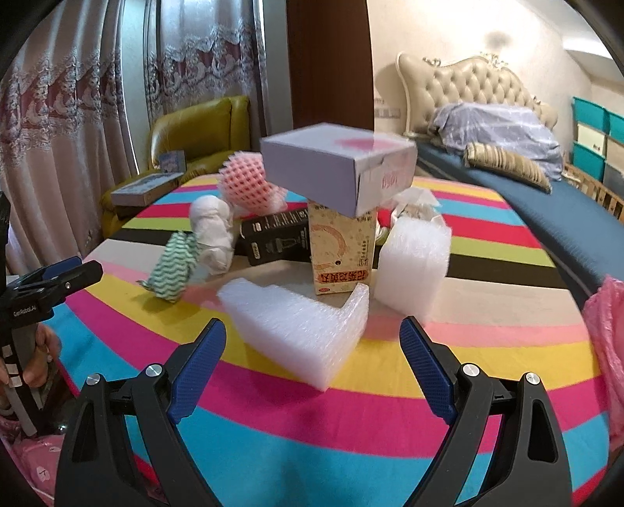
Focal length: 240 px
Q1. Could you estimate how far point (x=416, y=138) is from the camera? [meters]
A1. Approximately 1.661 meters

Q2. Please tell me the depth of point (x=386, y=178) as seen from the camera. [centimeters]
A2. Approximately 13.1 centimeters

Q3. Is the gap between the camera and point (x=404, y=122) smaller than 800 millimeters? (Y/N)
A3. N

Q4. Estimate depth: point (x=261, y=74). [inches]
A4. Approximately 53.8 inches

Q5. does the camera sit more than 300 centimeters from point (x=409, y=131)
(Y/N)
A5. N

